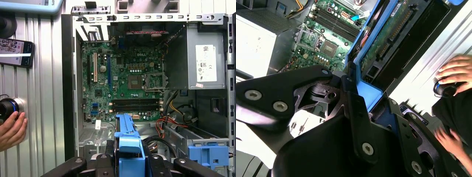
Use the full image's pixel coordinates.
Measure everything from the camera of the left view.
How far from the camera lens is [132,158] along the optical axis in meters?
0.116

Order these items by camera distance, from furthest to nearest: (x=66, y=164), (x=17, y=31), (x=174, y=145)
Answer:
1. (x=17, y=31)
2. (x=174, y=145)
3. (x=66, y=164)

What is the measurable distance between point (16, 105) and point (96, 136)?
0.278m

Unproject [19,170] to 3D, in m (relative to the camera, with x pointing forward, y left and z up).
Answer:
(0.458, 0.315, -0.255)

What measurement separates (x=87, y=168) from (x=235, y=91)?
0.332m

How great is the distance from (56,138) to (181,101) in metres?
0.414

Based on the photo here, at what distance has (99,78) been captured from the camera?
0.444 metres

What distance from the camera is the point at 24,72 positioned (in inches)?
17.98

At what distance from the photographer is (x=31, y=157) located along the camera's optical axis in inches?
18.11

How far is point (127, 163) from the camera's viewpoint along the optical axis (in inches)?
4.43

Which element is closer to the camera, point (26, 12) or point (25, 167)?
point (26, 12)

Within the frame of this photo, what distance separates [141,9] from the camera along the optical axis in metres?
0.455

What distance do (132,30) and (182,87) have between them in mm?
170

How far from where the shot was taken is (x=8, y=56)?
44.4 cm

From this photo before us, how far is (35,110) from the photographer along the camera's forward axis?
1.502ft

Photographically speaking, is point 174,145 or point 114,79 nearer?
point 174,145

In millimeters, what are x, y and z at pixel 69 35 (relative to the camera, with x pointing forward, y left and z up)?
(286, 96, 108)
